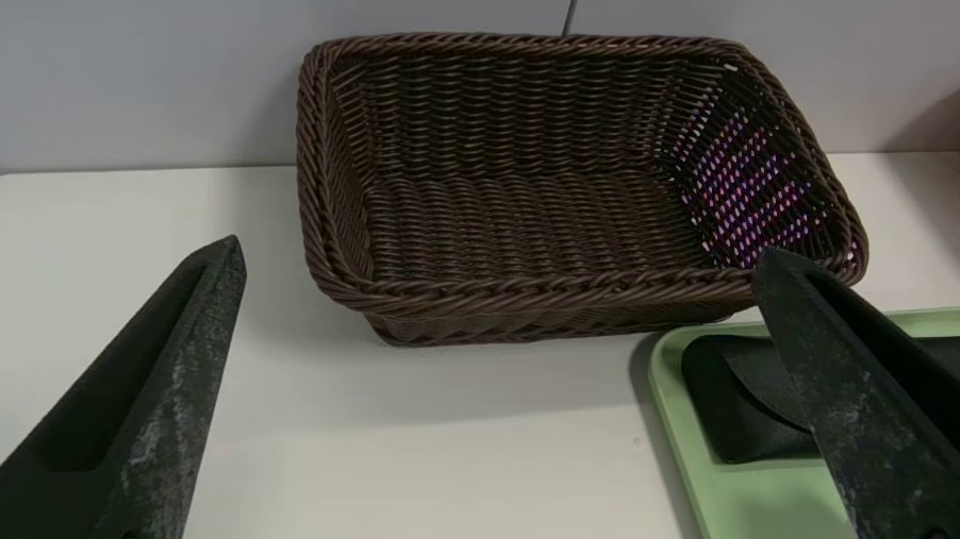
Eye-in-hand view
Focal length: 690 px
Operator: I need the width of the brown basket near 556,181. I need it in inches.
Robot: I'd estimate 7.4in.
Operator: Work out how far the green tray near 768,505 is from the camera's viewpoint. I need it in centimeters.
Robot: About 37.0cm from the camera.
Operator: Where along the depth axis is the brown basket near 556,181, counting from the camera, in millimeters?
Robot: It's about 497mm away.
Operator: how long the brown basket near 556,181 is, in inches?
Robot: I'd say 11.8in.
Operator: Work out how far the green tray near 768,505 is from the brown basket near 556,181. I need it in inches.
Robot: Best guess: 9.9in.
